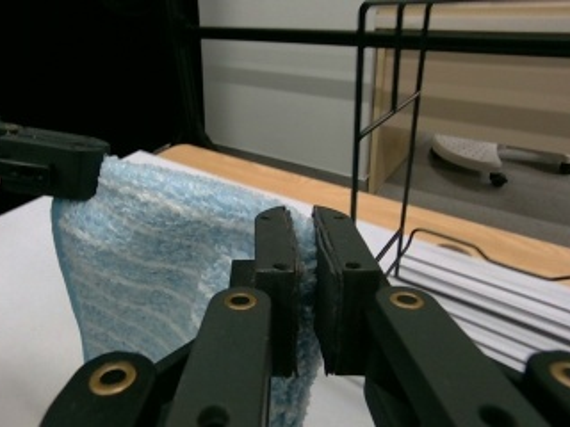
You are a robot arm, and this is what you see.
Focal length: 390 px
> How far off is the spot at pixel x=348, y=100 from whoever took this picture? Answer in meters. Number only.
1.5
> In the actual world, the spot at pixel x=512, y=121 is how far from the spot at pixel x=428, y=235? Answer in meters. Number only.
1.0
> how far away is the spot at pixel x=524, y=77 from the spot at pixel x=383, y=230
Answer in meters. Number only.
1.1
> Quick one: depth of the spot at pixel x=421, y=22? Answer in meters. Number only.
1.2
> Depth of the spot at pixel x=428, y=235 from the viewer? Answer in meters. Number only.
0.5
> Depth reading at the spot at pixel x=383, y=230? Answer in meters. Number only.
0.5
> distance camera the spot at pixel x=524, y=77
Answer in meters. Number only.
1.2
